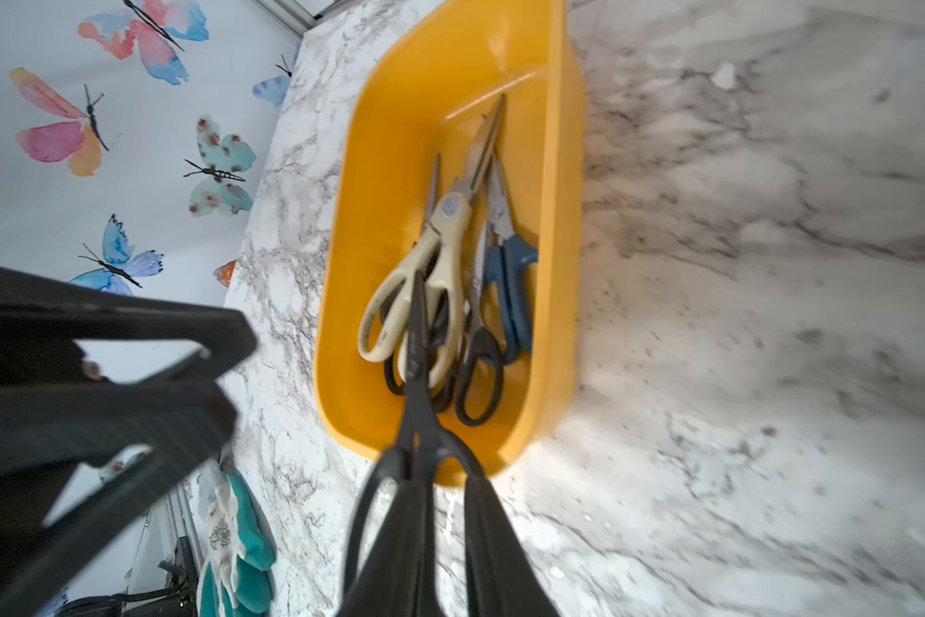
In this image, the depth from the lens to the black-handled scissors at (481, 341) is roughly 19.5 cm.
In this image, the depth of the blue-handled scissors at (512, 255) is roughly 20.2 cm.
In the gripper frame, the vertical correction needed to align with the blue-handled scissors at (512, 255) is 2.2 cm up.
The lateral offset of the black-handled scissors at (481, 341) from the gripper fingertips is 2.6 cm right.
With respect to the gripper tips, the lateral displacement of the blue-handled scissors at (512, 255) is 4.4 cm right.
